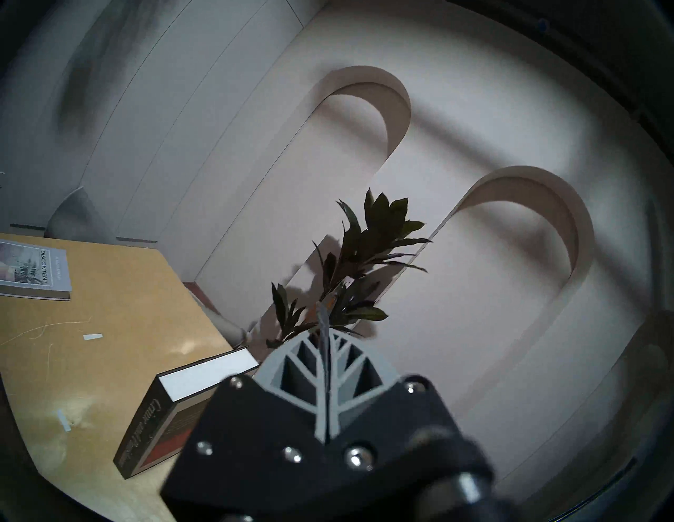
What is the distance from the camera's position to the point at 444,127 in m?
1.412

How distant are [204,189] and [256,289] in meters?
0.901

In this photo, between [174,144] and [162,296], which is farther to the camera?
[174,144]

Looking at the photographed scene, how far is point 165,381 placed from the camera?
0.270 metres

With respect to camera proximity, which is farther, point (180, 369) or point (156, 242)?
point (156, 242)

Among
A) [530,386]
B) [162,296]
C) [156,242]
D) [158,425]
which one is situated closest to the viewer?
[158,425]

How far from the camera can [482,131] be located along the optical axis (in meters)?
1.340

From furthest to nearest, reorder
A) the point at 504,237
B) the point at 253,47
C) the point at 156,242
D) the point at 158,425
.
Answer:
1. the point at 156,242
2. the point at 253,47
3. the point at 504,237
4. the point at 158,425

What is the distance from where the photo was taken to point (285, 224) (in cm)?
192.5

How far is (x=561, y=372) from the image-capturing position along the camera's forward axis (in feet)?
3.684

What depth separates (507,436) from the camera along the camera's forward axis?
118.3 centimetres

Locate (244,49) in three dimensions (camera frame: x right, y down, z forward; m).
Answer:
(-0.592, -1.447, 1.553)

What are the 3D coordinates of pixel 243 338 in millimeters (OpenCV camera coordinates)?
(-604, 554, 1748)

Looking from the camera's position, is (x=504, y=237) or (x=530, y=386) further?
(x=504, y=237)

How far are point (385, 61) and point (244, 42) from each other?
96.2 cm

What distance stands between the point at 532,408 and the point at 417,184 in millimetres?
1403

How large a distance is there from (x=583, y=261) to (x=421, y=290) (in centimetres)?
95.5

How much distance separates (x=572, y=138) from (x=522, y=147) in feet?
1.090

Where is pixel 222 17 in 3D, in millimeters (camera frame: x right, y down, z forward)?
(-660, -1488, 1280)

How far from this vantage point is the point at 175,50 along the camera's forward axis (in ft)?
4.079

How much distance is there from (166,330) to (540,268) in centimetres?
183.4

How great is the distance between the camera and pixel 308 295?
64.48 inches

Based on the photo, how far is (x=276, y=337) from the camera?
1.683 m
